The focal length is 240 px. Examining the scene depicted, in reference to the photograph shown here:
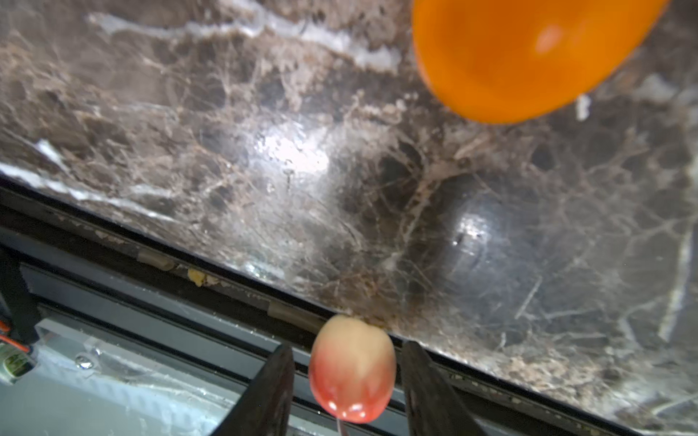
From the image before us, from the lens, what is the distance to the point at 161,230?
0.319ft

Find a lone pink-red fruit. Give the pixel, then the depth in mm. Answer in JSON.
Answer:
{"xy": [353, 370], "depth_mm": 90}

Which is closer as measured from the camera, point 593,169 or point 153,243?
point 593,169

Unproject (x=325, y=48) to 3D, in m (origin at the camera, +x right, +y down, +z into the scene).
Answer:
(-0.006, -0.039, 0.060)

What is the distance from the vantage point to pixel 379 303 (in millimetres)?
97

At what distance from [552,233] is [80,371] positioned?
25.6 cm

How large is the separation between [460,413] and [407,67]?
8.1 cm

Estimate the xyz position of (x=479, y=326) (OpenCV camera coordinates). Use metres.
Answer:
(0.050, 0.039, 0.094)

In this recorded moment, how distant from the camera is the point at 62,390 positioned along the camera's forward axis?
17.6 cm

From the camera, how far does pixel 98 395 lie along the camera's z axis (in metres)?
0.169

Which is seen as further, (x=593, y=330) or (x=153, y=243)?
(x=153, y=243)

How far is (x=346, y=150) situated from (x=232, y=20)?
0.041 meters

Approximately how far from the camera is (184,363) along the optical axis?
0.446 feet

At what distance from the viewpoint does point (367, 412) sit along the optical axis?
0.088m

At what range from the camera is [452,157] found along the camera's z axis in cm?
6.7

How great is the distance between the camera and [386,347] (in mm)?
98

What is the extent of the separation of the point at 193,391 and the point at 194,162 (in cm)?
13.4

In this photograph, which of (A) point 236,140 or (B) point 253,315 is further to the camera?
(B) point 253,315
